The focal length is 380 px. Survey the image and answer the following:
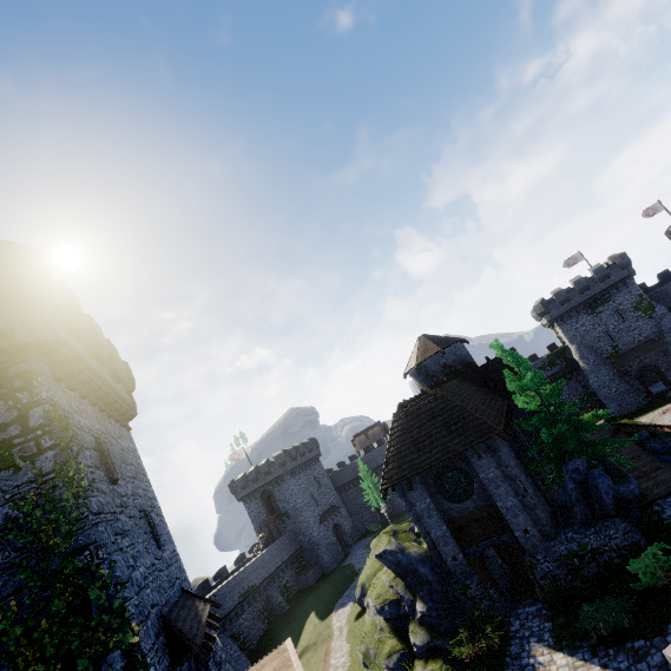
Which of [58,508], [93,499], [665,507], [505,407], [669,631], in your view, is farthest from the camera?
[505,407]

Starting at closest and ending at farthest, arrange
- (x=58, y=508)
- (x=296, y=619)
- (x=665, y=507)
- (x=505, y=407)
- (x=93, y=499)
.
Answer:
(x=58, y=508)
(x=93, y=499)
(x=665, y=507)
(x=505, y=407)
(x=296, y=619)

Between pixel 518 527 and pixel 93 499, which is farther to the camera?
pixel 518 527

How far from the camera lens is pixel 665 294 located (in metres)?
47.1

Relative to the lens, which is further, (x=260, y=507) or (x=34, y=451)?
(x=260, y=507)

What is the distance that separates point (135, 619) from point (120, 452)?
752cm

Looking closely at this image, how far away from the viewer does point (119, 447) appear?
1529 cm

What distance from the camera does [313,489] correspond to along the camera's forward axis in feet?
187

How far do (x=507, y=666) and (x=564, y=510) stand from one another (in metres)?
7.02

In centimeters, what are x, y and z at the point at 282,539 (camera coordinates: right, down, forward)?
(-719, 2809, 5085)

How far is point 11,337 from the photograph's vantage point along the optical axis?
1031 centimetres

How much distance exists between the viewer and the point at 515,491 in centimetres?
1765

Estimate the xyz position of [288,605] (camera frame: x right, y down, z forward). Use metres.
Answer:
(-5.61, 32.67, 44.44)

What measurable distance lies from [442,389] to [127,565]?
55.7 feet

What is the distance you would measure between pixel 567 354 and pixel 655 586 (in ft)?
143

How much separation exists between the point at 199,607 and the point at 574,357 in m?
51.5

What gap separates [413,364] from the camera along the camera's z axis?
32.5m

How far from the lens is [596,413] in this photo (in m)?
18.8

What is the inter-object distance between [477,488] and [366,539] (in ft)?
140

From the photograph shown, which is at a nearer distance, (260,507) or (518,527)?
(518,527)

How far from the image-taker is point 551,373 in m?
52.0

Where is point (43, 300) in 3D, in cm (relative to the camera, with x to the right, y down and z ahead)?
(-855, -100, 1121)

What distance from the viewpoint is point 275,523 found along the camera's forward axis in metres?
52.9
